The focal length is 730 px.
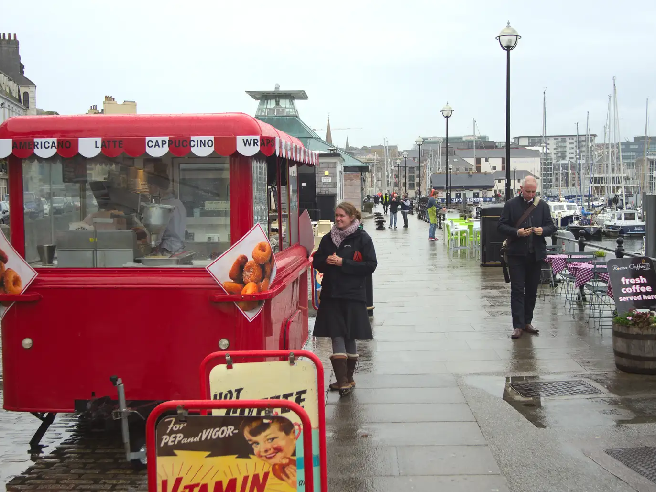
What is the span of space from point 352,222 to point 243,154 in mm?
1756

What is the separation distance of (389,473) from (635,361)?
346cm

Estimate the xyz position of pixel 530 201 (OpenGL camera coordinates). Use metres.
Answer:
(2.62, 0.58, -9.35)

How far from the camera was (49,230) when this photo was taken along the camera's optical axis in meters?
5.79

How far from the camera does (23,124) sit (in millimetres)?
5596

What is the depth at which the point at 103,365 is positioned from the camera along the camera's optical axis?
5.58m

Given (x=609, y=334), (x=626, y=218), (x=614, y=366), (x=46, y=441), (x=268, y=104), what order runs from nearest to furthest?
(x=46, y=441)
(x=614, y=366)
(x=609, y=334)
(x=268, y=104)
(x=626, y=218)

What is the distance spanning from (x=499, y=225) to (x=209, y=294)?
496 cm

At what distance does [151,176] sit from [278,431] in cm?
309

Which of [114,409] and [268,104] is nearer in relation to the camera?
[114,409]

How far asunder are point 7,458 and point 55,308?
1.22 m

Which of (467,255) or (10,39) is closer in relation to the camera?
(467,255)

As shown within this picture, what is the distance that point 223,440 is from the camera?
3234 mm

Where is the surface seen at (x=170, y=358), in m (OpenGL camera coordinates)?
(-1.19, -0.85, -5.52)

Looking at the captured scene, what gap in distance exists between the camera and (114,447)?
586 centimetres

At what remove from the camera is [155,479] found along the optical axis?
3276 mm

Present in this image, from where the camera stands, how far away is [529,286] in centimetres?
938

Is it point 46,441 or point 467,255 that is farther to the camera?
point 467,255

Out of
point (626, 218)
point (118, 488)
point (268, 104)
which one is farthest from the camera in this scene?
point (626, 218)

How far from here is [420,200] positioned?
2361 inches

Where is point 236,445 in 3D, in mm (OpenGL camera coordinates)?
(-402, -884, -3223)

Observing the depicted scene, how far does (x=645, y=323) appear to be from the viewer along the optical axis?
23.4 ft

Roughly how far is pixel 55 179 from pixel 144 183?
2.24ft
